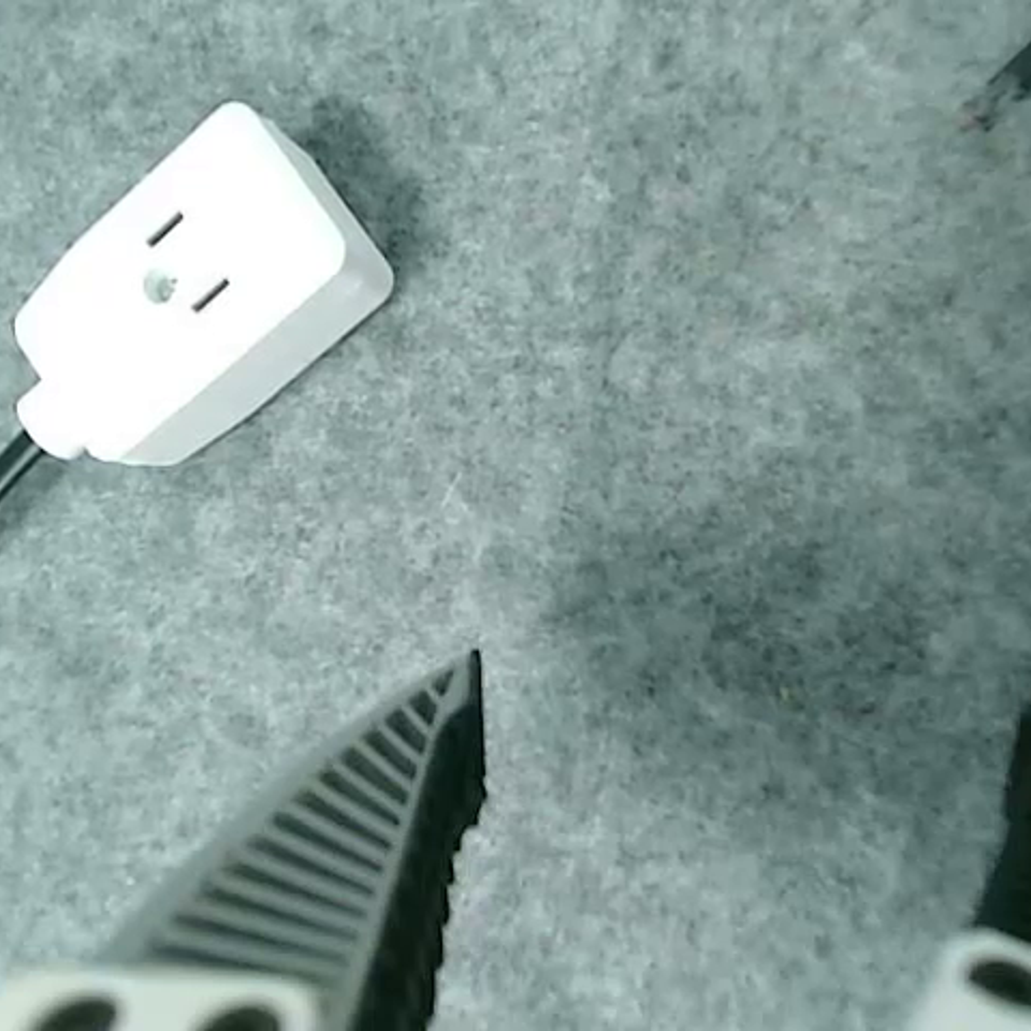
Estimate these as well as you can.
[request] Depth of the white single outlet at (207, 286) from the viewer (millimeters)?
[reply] Estimated at 109 millimeters.
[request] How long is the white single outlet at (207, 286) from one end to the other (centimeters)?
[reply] 4.8 centimeters end to end.
